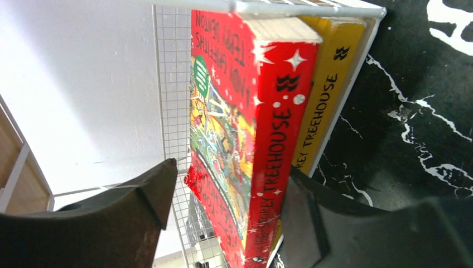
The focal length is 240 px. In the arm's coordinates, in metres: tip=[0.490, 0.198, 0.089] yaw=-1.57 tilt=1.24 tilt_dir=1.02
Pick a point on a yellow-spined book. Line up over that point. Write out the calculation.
Yellow-spined book: pixel (340, 30)
Where the gripper would land: (224, 165)
Gap right in the picture ≈ 0.038 m
Gap up in the picture ≈ 0.076 m
Picture right, in the arm's axes = (cos(yaw), sin(yaw)) = (cos(-1.57), sin(-1.57)) = (0.001, -1.000)
Picture up, in the arm's axes = (-sin(yaw), cos(yaw)) = (1.000, 0.001)
Move = gap right × picture right + gap up × picture up = 0.038 × (0.001, -1.000) + 0.076 × (1.000, 0.001) = (0.076, -0.038) m
Goal = tip + move = (0.490, 0.198) + (0.076, -0.038) = (0.566, 0.160) m
Length of the move = √(0.076² + (-0.038)²) = 0.085 m
Lined up before the move (within 0.02 m)? 0.085 ≥ 0.02, so no
